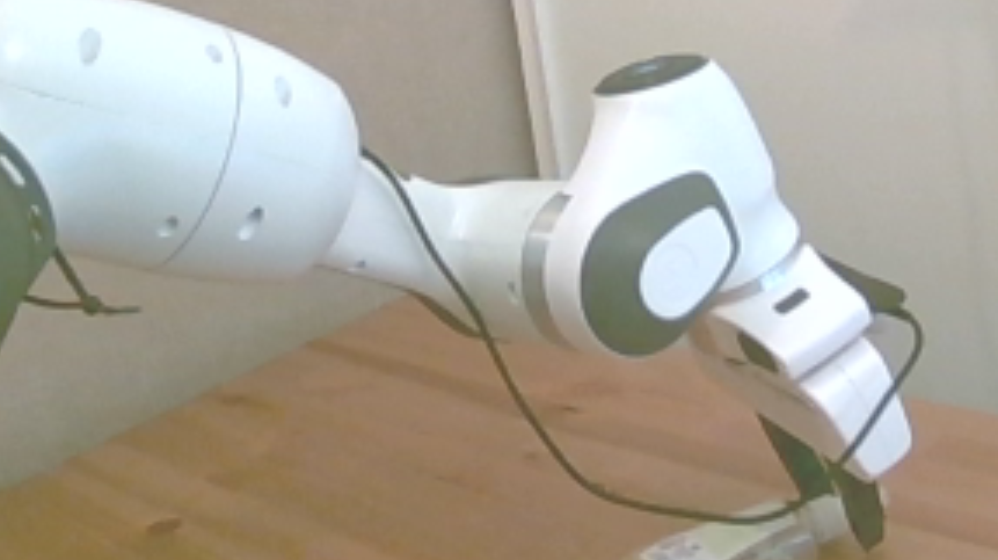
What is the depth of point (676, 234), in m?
0.71
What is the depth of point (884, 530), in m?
0.87
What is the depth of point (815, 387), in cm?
75.5
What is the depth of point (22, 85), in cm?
49.2
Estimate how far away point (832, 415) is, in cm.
75.4
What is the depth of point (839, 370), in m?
0.76
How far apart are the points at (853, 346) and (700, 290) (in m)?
0.11
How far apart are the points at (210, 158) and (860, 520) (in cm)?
50.1
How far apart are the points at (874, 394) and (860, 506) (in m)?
0.12
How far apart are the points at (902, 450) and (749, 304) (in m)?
0.12
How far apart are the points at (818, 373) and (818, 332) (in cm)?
2.5
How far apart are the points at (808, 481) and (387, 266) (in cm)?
34.0
